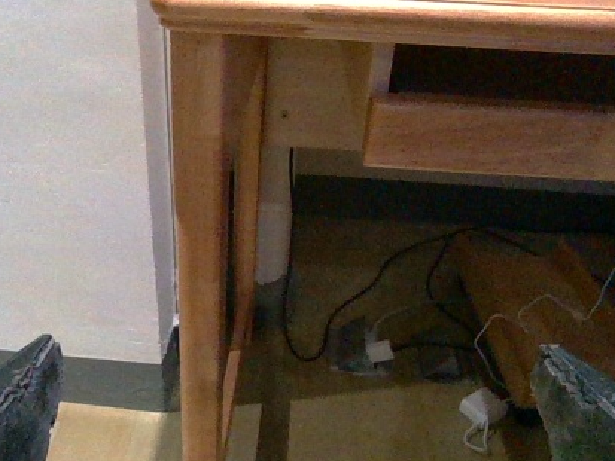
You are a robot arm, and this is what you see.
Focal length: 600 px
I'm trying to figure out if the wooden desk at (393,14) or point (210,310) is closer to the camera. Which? The wooden desk at (393,14)
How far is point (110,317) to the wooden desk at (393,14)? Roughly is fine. Approx. 67 cm
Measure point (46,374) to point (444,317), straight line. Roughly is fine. Approx. 122 cm
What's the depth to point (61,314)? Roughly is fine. Approx. 86 cm
